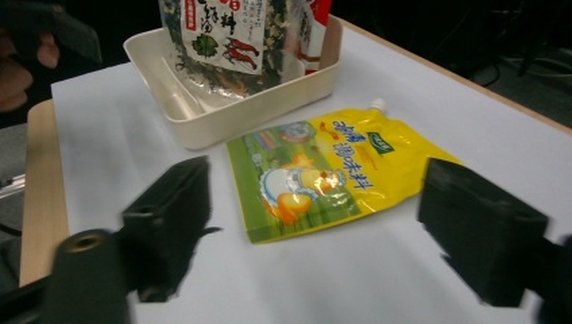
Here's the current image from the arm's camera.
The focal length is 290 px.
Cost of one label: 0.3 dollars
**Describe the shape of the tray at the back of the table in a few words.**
Rectangular with raised sides

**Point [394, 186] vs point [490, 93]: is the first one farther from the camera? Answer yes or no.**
no

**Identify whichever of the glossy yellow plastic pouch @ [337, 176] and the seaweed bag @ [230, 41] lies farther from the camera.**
Between the glossy yellow plastic pouch @ [337, 176] and the seaweed bag @ [230, 41], the one lying at greater depth is the seaweed bag.

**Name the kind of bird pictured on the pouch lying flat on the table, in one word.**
Chicken

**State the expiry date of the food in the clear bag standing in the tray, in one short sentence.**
I can't tell its expiry date from this photo.

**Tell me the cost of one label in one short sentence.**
One label costs 0.3 dollars.

